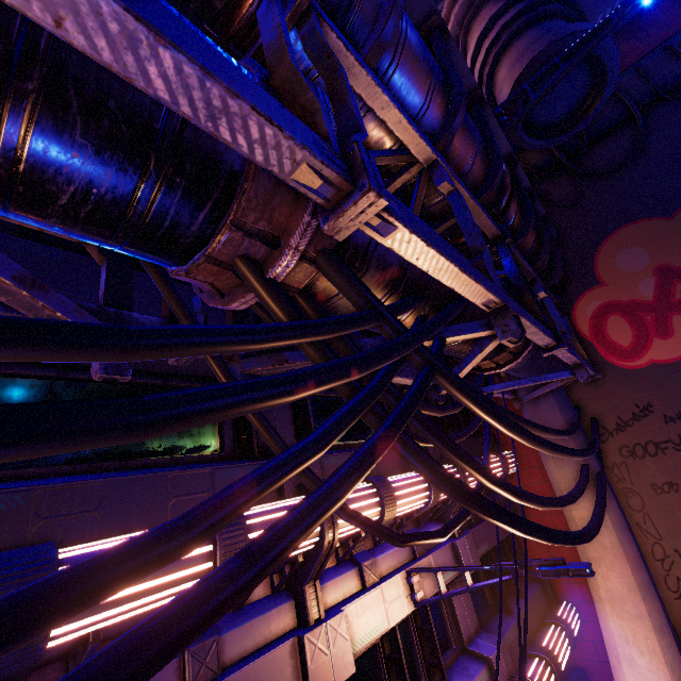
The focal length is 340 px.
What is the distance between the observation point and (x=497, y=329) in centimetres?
346

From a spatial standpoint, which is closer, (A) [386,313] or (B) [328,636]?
(A) [386,313]

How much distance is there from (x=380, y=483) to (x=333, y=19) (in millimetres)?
6613

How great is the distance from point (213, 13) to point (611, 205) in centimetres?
1174

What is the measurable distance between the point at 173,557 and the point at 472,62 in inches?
553

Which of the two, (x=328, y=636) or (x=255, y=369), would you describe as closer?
(x=255, y=369)

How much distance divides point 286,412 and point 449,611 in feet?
20.6

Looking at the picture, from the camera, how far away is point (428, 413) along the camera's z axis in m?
4.91

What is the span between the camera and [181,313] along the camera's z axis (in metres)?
2.78

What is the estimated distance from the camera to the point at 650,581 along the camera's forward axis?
278 inches

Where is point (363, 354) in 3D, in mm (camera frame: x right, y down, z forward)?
(126, 79, 1876)

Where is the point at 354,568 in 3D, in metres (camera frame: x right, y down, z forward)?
(0.26, 4.20, 6.27)

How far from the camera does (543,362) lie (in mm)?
7281

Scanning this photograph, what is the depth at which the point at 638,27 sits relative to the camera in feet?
40.2

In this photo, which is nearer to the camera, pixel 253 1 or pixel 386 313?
pixel 386 313

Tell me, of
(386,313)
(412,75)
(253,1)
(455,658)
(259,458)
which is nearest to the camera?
(386,313)

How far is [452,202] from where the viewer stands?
13.6ft

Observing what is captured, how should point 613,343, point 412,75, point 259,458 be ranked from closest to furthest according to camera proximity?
point 412,75 → point 259,458 → point 613,343

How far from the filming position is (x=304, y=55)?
3387 millimetres

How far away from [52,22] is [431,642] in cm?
1031

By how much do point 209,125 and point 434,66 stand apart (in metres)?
4.38

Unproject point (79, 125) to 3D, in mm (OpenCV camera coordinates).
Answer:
(-1077, -889, 1404)

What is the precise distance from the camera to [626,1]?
18.8 ft
